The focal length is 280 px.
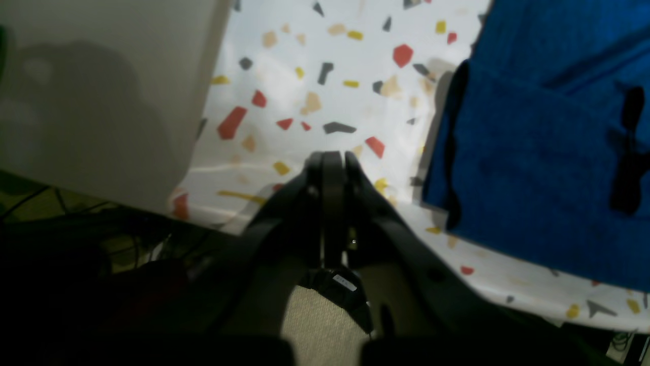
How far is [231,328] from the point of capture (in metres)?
0.056

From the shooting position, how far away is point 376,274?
0.268 ft

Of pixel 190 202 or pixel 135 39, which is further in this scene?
pixel 135 39

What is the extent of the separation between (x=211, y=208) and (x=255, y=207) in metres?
0.023

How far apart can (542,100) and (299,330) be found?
1.032 metres

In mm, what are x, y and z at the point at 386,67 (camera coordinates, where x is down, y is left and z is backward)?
(-74, -35, -173)

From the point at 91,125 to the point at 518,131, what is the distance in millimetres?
262

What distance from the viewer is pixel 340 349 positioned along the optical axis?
98.8 centimetres

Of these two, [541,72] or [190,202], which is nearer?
[190,202]

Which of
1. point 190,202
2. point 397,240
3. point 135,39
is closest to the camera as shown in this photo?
point 397,240

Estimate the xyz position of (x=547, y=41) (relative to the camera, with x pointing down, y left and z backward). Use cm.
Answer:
(-9.2, -13.9, -17.4)

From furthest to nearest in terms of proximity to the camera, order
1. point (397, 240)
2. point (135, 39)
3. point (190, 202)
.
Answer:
1. point (135, 39)
2. point (190, 202)
3. point (397, 240)

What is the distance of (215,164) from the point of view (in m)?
0.158

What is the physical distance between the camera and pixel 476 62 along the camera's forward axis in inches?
6.83

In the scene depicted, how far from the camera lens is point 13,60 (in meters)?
0.166

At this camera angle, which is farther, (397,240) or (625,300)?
(625,300)

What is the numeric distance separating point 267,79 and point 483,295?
0.578ft

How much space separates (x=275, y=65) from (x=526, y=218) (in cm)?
17.7

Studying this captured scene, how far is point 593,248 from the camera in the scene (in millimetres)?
167

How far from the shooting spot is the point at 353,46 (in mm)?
171

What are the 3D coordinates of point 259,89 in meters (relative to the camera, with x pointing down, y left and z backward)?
(-0.056, 0.042, -0.162)

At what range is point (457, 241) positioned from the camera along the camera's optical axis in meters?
0.167

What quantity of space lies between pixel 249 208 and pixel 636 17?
0.901ft
